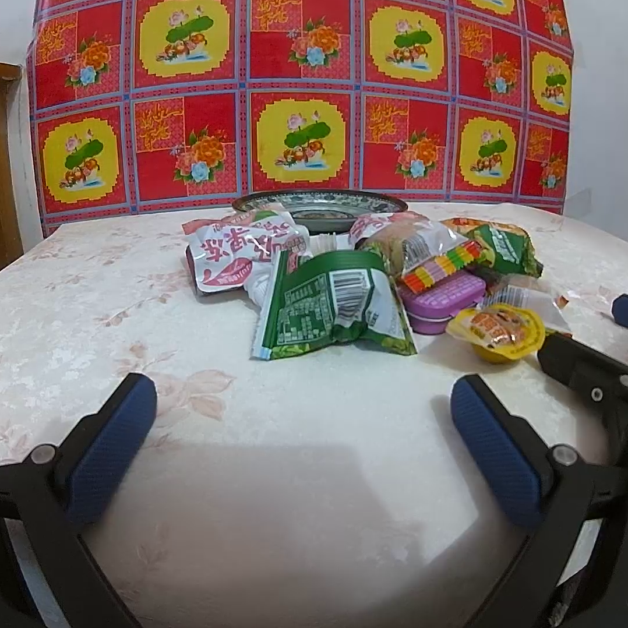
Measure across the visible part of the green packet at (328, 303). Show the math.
Real size ≈ 5.9 cm
Opposite edges: (262, 305), (399, 301)
Apparent size = √((399 - 262)² + (305 - 301)²) = 137 px
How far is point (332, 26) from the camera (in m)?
0.380
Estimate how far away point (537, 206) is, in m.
0.536
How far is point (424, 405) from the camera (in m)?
0.116
